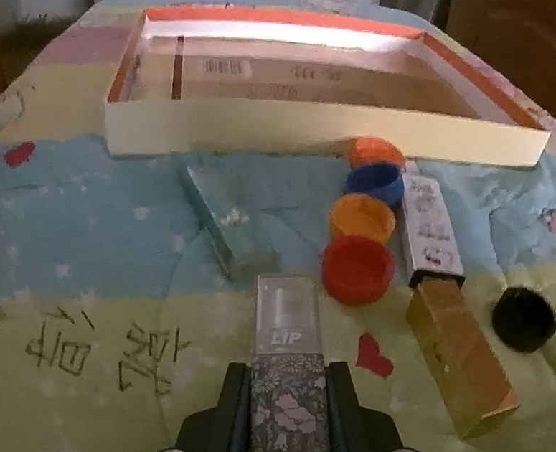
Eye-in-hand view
**Which of point (478,107) and point (8,255) is the camera farther from? Use a full sentence.**
Of point (478,107) and point (8,255), the camera is farther from point (478,107).

**distance camera point (426,214)
Round it. Use a full sentence.**
From the lens, point (426,214) is about 0.21 m away.

**Say the depth of point (451,236). Round it. Use a full sentence.**
Point (451,236) is at a depth of 0.20 m.

**Between the floral lip-product box at (290,392) and point (151,242), which is at greater depth? Use a full sentence.**
Of the floral lip-product box at (290,392) and point (151,242), the one with the larger depth is point (151,242).

**Given point (224,134) and point (241,3), return the one farther from the camera. Use a full sentence.**
Measured from the camera, the farther of point (224,134) and point (241,3) is point (241,3).

**Kindly provide the distance between point (8,255) and the floral lip-product box at (290,392). Round it. Use a full sentence.**
Point (8,255) and the floral lip-product box at (290,392) sit about 0.14 m from each other.

